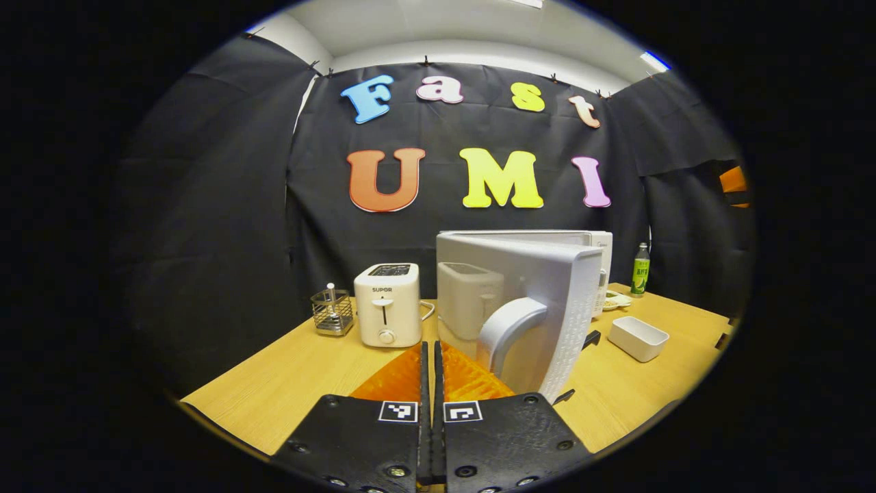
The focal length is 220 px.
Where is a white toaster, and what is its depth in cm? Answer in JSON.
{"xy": [387, 281], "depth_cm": 36.7}
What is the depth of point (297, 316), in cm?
69.1
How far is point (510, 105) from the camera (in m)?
0.783
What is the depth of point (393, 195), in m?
0.776
